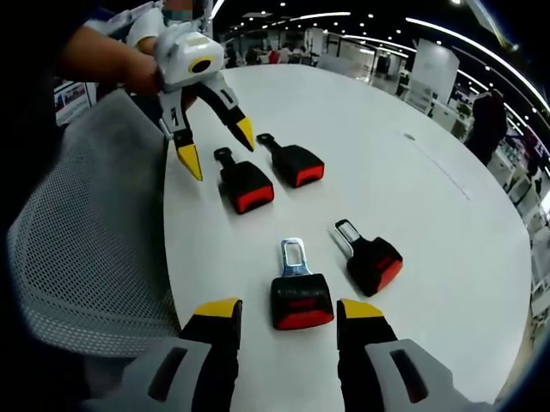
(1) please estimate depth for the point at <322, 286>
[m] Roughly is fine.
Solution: 0.15 metres
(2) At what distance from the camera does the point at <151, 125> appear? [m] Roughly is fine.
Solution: 0.32 metres
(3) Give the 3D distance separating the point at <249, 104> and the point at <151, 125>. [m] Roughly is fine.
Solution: 0.30 metres
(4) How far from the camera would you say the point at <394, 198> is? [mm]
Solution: 262 millimetres
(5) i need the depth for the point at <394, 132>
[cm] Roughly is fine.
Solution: 44 centimetres
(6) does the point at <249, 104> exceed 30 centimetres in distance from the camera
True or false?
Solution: true
